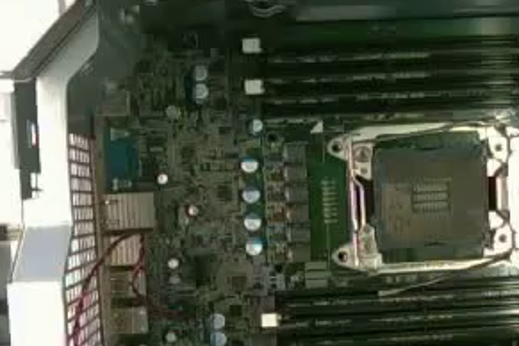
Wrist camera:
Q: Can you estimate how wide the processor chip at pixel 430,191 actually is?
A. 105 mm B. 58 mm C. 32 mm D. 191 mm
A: B
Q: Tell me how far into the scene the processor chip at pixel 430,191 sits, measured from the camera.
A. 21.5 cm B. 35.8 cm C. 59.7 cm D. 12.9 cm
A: B
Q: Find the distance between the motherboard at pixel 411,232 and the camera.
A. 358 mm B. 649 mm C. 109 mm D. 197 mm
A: A
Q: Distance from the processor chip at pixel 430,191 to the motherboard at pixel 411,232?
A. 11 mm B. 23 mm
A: B
